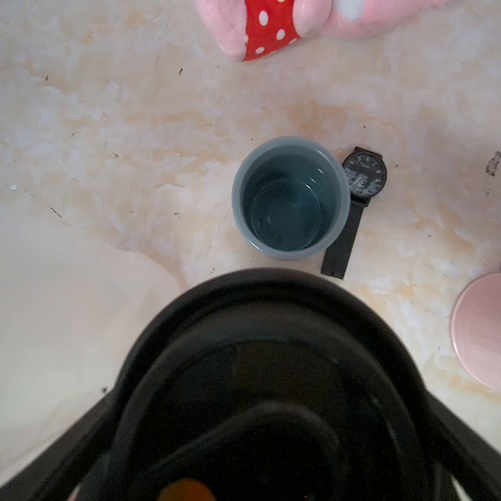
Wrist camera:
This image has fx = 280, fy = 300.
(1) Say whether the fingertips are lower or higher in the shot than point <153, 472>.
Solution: Higher
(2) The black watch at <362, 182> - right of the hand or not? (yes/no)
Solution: Yes
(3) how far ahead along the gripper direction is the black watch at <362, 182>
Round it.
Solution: About 18cm
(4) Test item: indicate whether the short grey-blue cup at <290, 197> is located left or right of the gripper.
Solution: Right
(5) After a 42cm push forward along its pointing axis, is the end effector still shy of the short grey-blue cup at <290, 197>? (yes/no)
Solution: No
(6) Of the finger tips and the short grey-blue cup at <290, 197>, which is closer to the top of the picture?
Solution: The short grey-blue cup at <290, 197>
